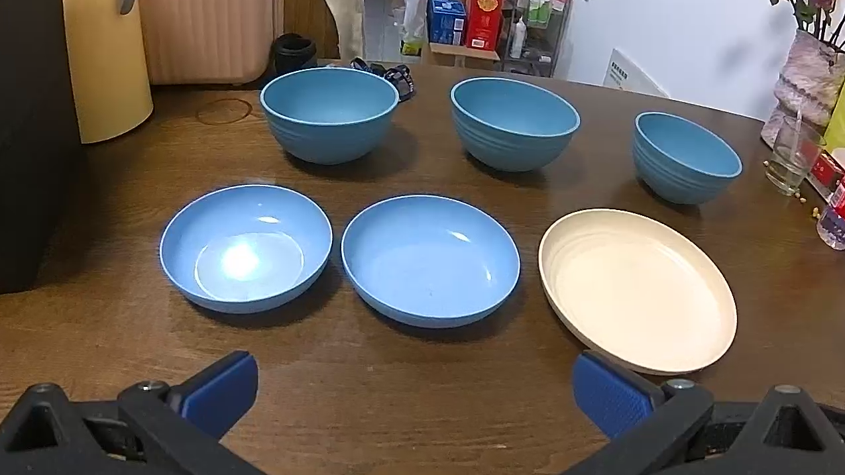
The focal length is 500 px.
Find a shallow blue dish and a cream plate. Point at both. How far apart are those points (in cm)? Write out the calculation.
Shallow blue dish: at (435, 262), depth ≈ 42.4 cm
Cream plate: at (630, 286), depth ≈ 42.3 cm
Difference across the image ≈ 18.1 cm
Depth difference = 42.4 − 42.3 = 0.1 cm
Distance = √(difference across the image² + depth difference²) = √(18.1² + 0.1²) = 18.1 cm
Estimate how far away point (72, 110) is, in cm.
46.9
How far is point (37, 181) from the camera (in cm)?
37.2
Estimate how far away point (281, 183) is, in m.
0.497
